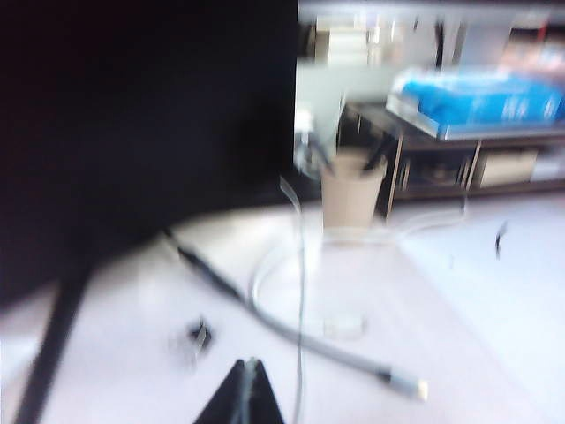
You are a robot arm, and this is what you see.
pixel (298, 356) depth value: 33 cm
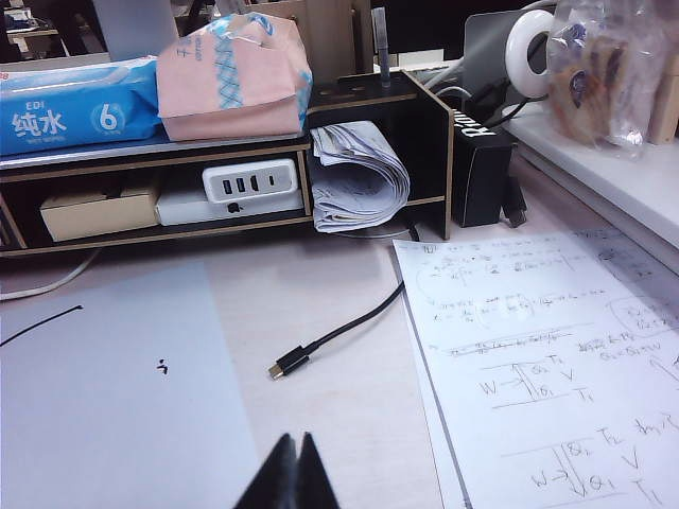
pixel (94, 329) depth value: 38 cm
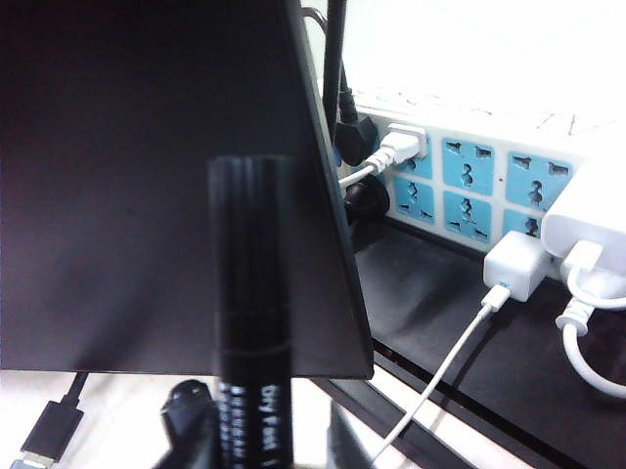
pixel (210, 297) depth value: 17 cm
